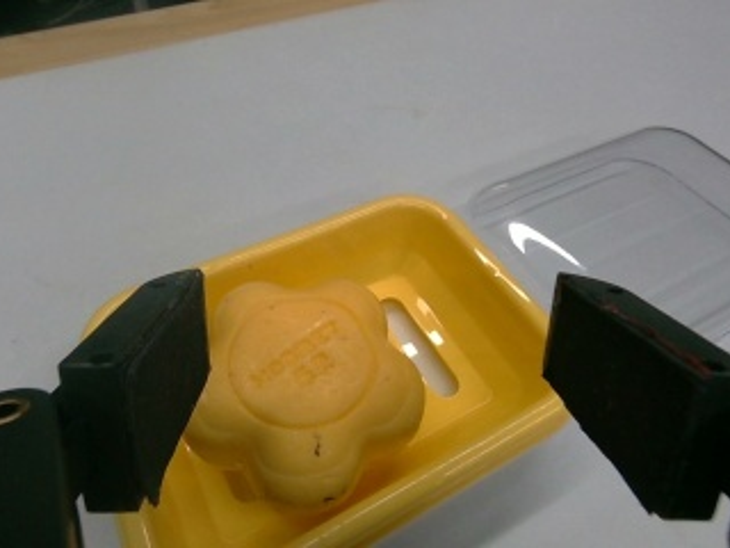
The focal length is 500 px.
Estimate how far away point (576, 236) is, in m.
0.220
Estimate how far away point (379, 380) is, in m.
0.125
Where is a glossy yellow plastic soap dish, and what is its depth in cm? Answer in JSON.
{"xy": [482, 313], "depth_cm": 16.7}
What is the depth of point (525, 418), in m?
0.130
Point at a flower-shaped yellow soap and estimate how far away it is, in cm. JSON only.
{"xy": [306, 387], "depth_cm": 12.3}
